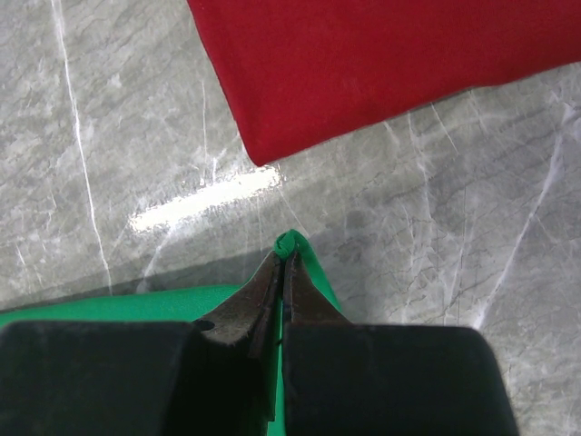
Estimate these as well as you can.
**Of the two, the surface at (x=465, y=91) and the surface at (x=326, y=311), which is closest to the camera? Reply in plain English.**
Should be the surface at (x=326, y=311).

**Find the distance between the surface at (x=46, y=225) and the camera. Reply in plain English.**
Roughly 262 mm.

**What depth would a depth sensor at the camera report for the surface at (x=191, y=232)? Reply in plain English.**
That's 238 mm.

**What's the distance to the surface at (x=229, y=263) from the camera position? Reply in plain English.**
Maybe 237 mm.

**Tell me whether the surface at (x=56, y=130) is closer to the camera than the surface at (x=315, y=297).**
No

